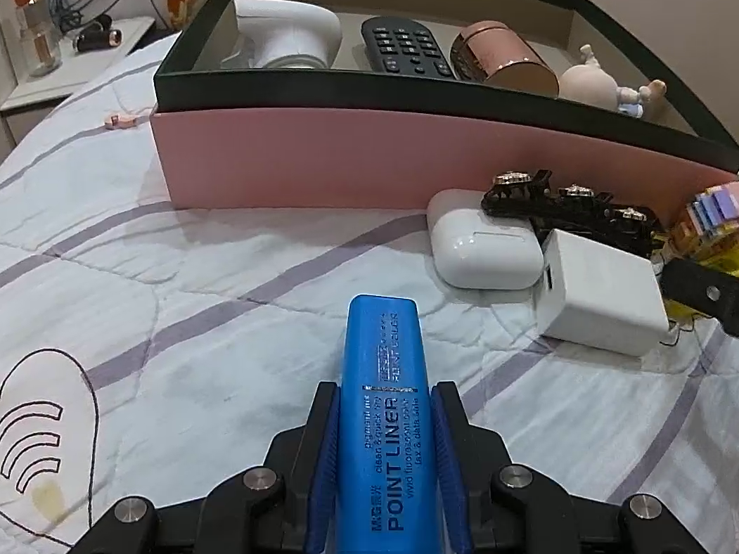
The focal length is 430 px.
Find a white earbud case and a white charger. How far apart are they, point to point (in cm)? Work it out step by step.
White earbud case: at (484, 251), depth ≈ 14.8 cm
White charger: at (597, 293), depth ≈ 13.9 cm
Gap in the image plane ≈ 4.2 cm
Depth gap = 14.8 − 13.9 = 0.9 cm
Straight-line distance = √(gap in the image plane² + depth gap²) = √(4.2² + 0.9²) = 4.3 cm
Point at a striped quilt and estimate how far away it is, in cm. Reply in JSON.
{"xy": [182, 314], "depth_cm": 13.1}
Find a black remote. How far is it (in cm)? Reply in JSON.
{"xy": [407, 47], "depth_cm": 22.5}
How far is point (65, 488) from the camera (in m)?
0.09
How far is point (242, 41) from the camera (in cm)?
16.4
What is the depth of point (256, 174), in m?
0.15
